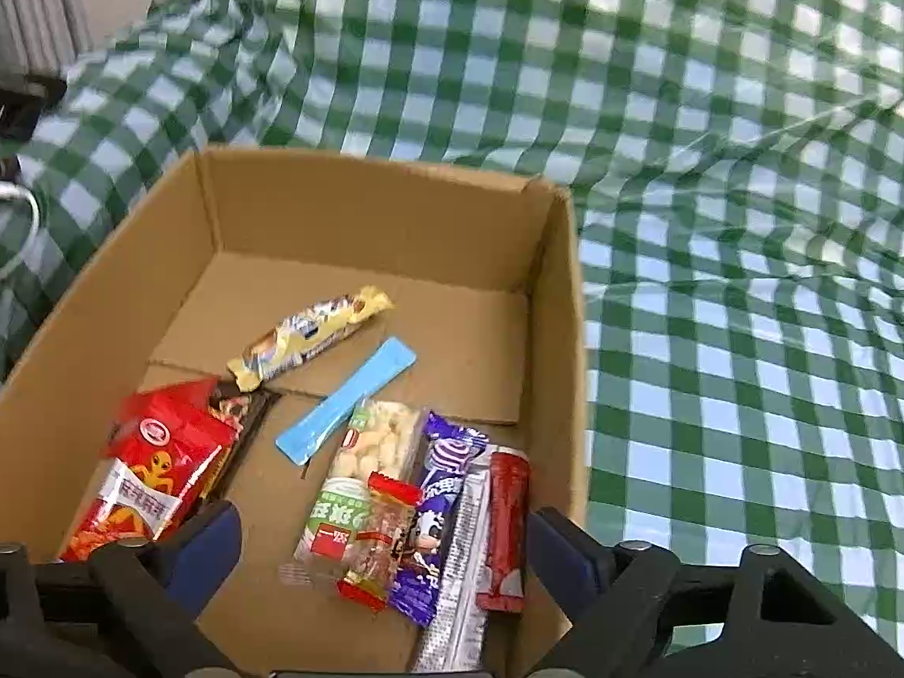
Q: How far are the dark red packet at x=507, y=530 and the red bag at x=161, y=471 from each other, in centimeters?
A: 19.2
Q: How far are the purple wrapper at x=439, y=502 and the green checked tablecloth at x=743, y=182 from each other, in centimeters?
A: 51.1
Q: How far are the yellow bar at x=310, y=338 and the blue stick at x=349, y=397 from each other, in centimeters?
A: 4.8
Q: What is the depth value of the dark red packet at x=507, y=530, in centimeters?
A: 30.1
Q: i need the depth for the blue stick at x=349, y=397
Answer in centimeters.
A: 38.0
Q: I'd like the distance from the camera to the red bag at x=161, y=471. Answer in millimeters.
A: 307
